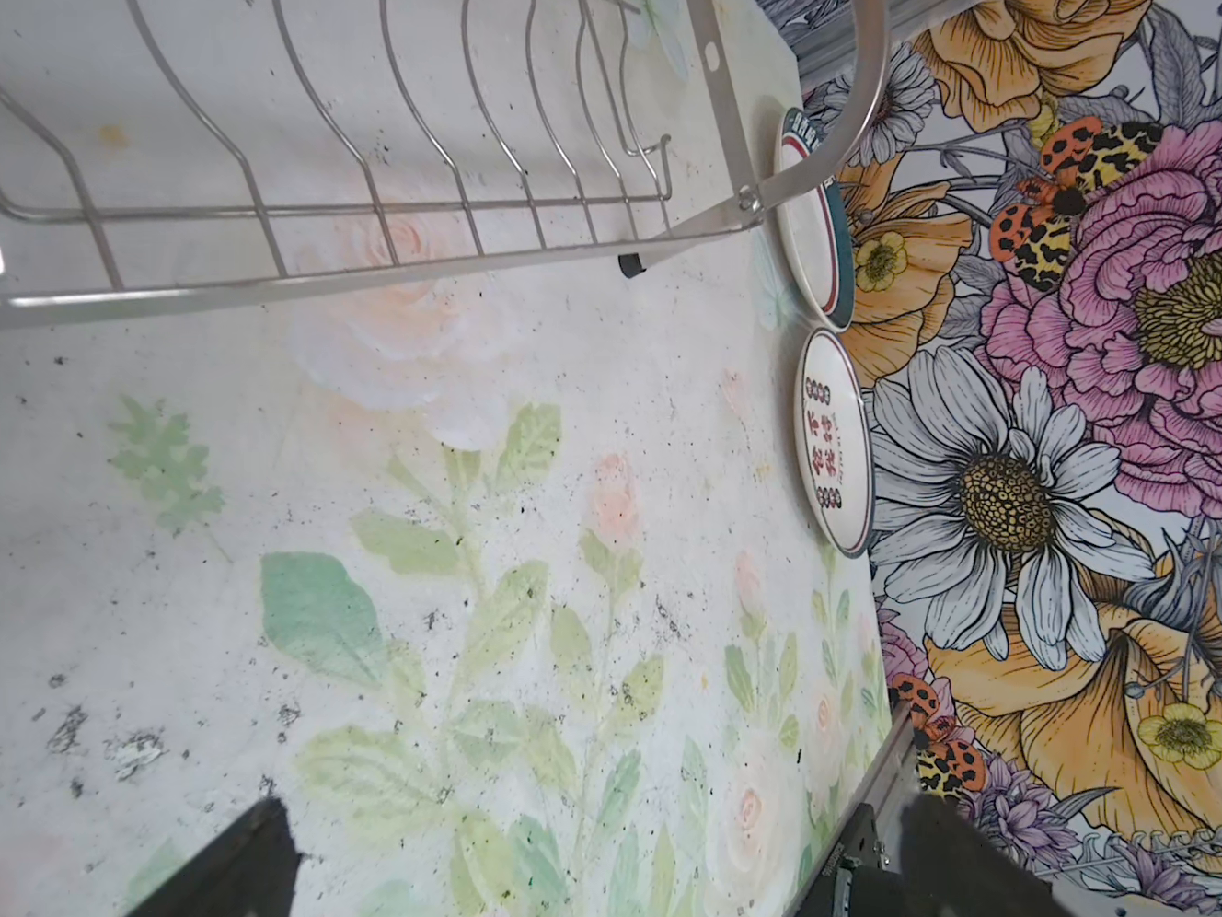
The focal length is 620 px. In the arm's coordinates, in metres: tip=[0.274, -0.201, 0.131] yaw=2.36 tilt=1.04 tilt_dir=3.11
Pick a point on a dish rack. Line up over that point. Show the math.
Dish rack: pixel (540, 183)
Going straight down, the gripper lands at: (247, 730)
Error right in the picture ≈ 0.118 m
Error up in the picture ≈ 0.221 m
Picture right, in the arm's axes = (cos(yaw), sin(yaw)) = (cos(2.36), sin(2.36)) = (-0.710, 0.704)
Picture up, in the arm's axes = (-sin(yaw), cos(yaw)) = (-0.704, -0.710)
Move = error right × picture right + error up × picture up = 0.118 × (-0.710, 0.704) + 0.221 × (-0.704, -0.710) = (-0.239, -0.074) m
New position = tip + move = (0.274, -0.201) + (-0.239, -0.074) = (0.035, -0.275) m
Length of the move = √((-0.239)² + (-0.074)²) = 0.250 m
Lined up to begin with (within 0.02 m)? 0.250 ≥ 0.02, so no
